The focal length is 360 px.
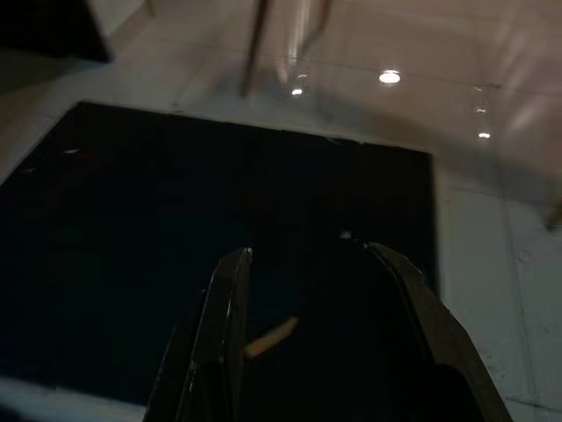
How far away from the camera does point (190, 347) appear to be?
0.070m

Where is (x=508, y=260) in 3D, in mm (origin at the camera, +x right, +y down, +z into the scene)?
(628, 148, 981)

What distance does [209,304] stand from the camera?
0.264 ft

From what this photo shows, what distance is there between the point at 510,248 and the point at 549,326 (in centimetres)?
21.5

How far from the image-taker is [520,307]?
91.2cm

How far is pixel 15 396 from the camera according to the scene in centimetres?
73.6

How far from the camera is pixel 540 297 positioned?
934 mm

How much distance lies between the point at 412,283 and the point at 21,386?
939mm

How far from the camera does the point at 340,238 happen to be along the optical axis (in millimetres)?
932

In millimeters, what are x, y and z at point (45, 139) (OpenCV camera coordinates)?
(-736, -211, 1110)

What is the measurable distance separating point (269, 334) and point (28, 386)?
1.669 feet

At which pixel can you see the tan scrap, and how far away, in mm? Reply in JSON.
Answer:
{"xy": [271, 336], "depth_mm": 791}

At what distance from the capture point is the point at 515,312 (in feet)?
2.962

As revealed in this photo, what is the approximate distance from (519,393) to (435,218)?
1.475ft

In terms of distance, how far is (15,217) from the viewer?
0.947 metres
